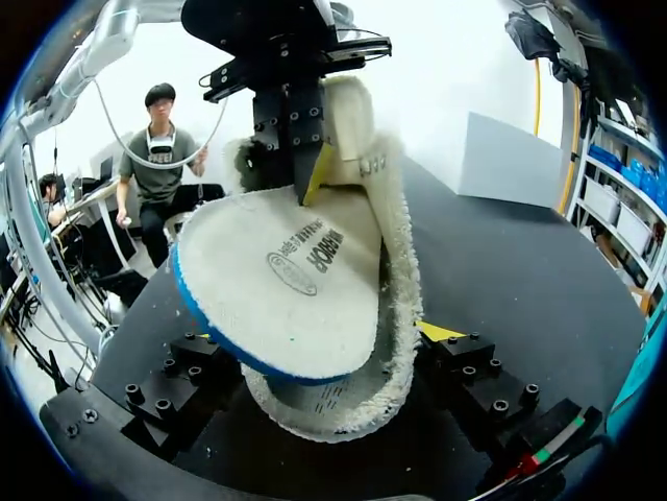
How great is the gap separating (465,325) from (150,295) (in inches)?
9.76

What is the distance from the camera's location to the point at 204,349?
0.216 feet

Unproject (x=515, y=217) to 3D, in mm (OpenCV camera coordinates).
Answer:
(280, -46, 256)

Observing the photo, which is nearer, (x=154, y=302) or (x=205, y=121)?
(x=154, y=302)

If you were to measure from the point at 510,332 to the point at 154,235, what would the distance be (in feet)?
4.319

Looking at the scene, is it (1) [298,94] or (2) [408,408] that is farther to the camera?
(1) [298,94]

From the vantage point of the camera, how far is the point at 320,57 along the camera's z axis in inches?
3.86

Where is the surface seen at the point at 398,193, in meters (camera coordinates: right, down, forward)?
(0.030, -0.025, 0.100)

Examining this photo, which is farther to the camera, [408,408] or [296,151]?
[296,151]

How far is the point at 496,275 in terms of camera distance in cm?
15.8

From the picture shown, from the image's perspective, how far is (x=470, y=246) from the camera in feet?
0.641

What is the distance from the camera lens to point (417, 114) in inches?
17.54

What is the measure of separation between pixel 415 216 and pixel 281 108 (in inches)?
7.57

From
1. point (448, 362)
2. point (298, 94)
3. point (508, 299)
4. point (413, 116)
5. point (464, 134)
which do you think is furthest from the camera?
point (413, 116)

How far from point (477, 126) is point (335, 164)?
28.4 cm

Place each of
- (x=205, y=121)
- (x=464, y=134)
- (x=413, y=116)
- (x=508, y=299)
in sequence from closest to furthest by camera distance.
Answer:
(x=508, y=299)
(x=464, y=134)
(x=413, y=116)
(x=205, y=121)

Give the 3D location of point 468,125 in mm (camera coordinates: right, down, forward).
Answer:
(203, -185, 253)

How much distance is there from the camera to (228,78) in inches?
4.02

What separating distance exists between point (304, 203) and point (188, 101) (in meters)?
1.785

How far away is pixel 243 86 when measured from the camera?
113 millimetres

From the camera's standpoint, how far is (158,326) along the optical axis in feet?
0.377

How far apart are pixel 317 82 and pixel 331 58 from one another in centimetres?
2.1

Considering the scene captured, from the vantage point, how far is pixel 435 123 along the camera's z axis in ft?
1.189
